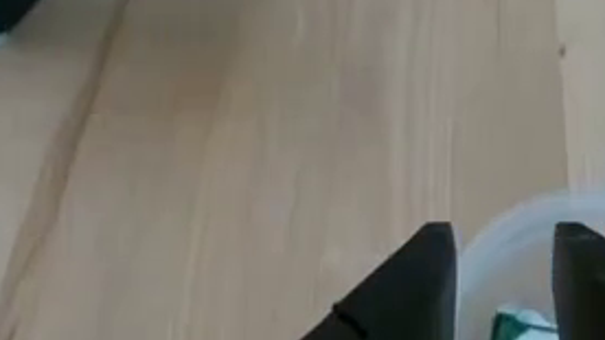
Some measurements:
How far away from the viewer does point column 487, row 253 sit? About 21 centimetres
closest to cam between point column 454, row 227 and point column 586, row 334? Point column 586, row 334
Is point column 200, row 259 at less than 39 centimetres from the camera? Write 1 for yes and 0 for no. 1
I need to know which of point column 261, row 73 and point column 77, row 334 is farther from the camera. Point column 261, row 73
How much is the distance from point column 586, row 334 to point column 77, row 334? About 20 centimetres
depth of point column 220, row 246 About 26 centimetres
